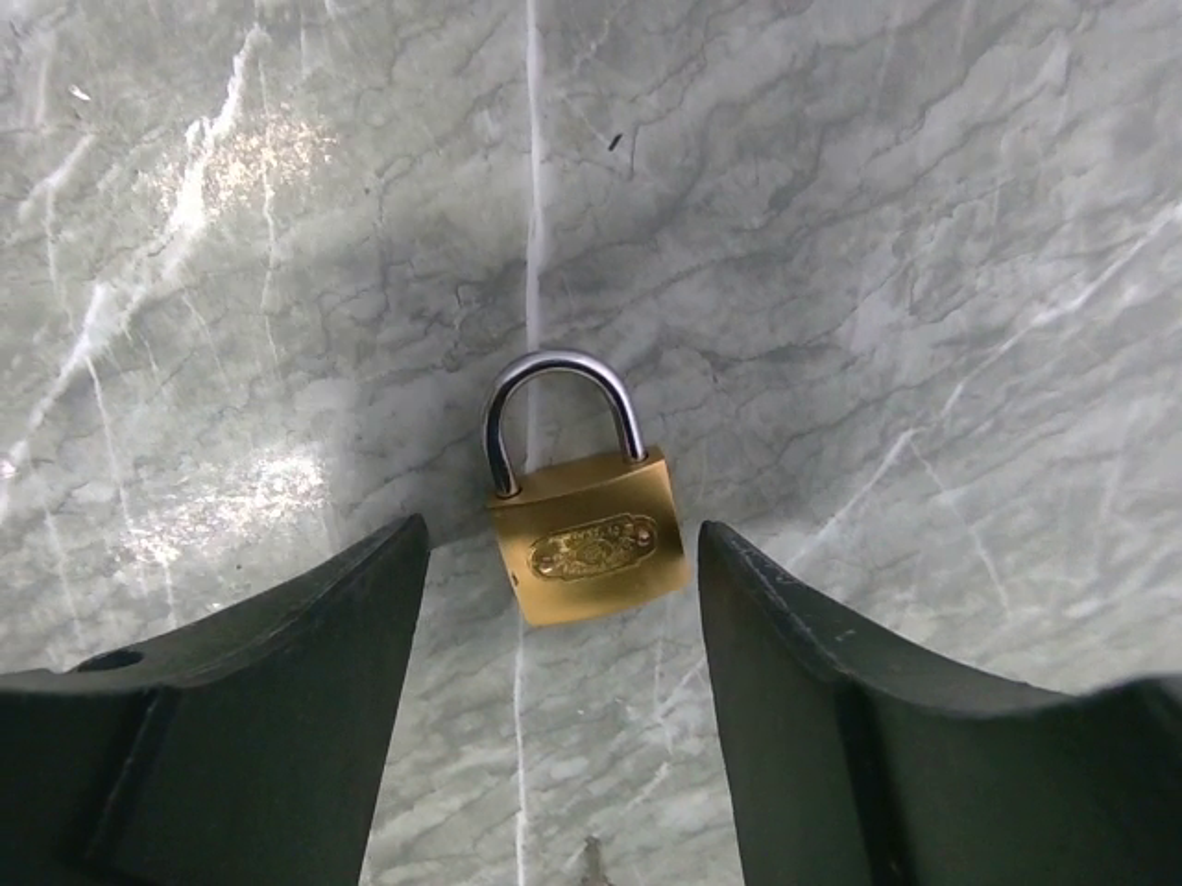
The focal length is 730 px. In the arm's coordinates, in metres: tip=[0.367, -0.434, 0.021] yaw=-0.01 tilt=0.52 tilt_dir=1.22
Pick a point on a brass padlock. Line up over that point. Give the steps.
Brass padlock: pixel (588, 534)
Spot straight below the gripper: (560, 533)
Offset right in the picture ≈ 0.005 m
Offset up in the picture ≈ 0.002 m
Picture right, in the arm's axes = (cos(yaw), sin(yaw)) = (cos(-0.01), sin(-0.01)) = (1.000, -0.010)
Picture up, in the arm's axes = (-sin(yaw), cos(yaw)) = (0.010, 1.000)
Move = offset right * picture right + offset up * picture up = 0.005 * (1.000, -0.010) + 0.002 * (0.010, 1.000) = (0.005, 0.002) m
Goal = tip + move = (0.367, -0.434) + (0.005, 0.002) = (0.372, -0.432) m
Length of the move = sqrt(0.005^2 + 0.002^2) = 0.005 m
Lined up before the move (within 0.02 m)? 0.005 < 0.02, so yes
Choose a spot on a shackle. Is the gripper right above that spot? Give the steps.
Shackle: pixel (536, 364)
Spot straight below the gripper: (560, 533)
Offset right in the picture ≈ -0.003 m
Offset up in the picture ≈ 0.035 m
Picture right, in the arm's axes = (cos(yaw), sin(yaw)) = (cos(-0.01), sin(-0.01)) = (1.000, -0.010)
Picture up, in the arm's axes = (-sin(yaw), cos(yaw)) = (0.010, 1.000)
Move = offset right * picture right + offset up * picture up = -0.003 * (1.000, -0.010) + 0.035 * (0.010, 1.000) = (-0.003, 0.035) m
Goal = tip + move = (0.367, -0.434) + (-0.003, 0.035) = (0.364, -0.399) m
Length of the move = sqrt((-0.003)^2 + 0.035^2) = 0.035 m
Lined up (within 0.02 m)? 0.035 >= 0.02, so no
